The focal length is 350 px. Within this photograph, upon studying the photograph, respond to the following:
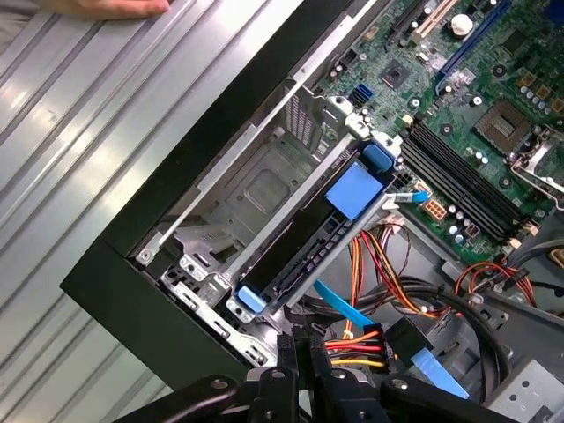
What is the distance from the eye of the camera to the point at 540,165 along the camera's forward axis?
32.7 cm

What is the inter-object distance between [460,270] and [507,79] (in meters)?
0.188

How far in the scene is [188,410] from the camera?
8.9 cm

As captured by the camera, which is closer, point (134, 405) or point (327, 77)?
point (327, 77)

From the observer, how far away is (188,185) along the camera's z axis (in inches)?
7.07

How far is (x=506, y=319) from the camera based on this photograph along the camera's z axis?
0.276 metres

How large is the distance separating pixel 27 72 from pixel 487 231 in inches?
19.17

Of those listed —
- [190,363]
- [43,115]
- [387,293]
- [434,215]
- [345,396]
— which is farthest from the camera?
[43,115]

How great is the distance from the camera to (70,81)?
35.7 cm

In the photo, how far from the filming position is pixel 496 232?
0.323 m

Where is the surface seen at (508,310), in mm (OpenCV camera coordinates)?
(183, 77, 280)

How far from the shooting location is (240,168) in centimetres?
34.7

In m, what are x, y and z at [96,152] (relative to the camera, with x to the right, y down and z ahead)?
(-0.192, -0.066, 0.358)

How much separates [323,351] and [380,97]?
0.883 ft

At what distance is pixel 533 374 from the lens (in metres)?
0.186

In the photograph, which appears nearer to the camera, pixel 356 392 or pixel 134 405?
pixel 356 392

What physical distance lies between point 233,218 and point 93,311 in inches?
7.14

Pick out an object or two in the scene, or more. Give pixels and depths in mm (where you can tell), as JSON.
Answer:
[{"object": "disk", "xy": [307, 235], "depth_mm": 198}, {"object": "cable plug", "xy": [374, 345]}]
